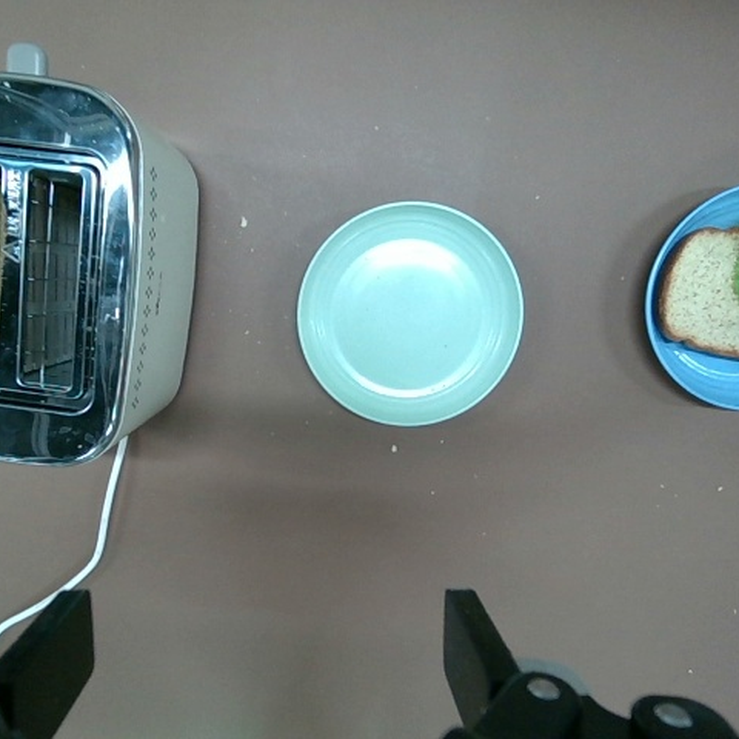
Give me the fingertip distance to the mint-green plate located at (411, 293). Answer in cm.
About 41.9 cm from the mint-green plate located at (411, 293).
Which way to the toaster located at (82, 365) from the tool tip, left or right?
Looks like left.
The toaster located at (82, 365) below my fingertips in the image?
No.
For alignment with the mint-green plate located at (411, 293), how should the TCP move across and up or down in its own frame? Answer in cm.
In the end effector's frame, pointing the fingers straight at the mint-green plate located at (411, 293) calls for a shift of 10.3 cm to the right and 10.4 cm up.
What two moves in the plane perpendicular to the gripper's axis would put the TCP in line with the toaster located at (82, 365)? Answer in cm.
To line the gripper up with the toaster located at (82, 365) in its own frame, it should move 13.9 cm to the left and 4.9 cm up.
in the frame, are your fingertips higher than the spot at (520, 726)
Yes.
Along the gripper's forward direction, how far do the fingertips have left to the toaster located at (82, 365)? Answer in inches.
I'd say 9.1 in.
